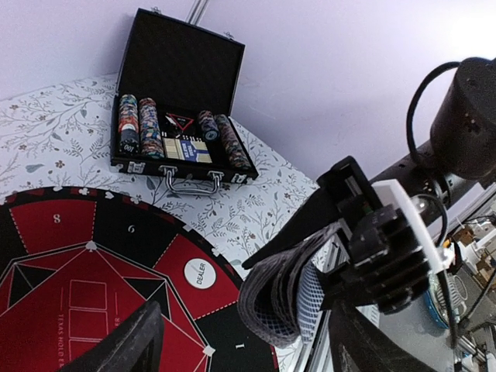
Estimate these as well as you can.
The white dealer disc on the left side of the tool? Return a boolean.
true
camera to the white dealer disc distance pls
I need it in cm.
35.6cm
